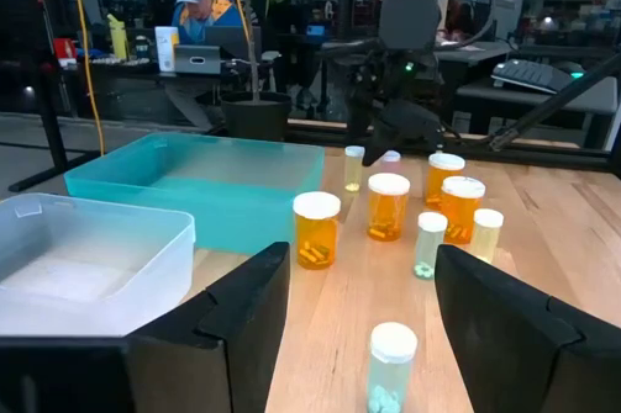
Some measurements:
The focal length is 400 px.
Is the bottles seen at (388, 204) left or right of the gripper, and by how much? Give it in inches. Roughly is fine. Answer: 2 in to the right.
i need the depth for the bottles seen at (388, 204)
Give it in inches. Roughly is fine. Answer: About 17 in.
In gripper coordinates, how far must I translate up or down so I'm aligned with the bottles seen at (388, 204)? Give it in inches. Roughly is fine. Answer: 4 in down.
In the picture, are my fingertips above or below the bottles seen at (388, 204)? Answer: Below.
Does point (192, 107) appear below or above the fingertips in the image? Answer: Above.
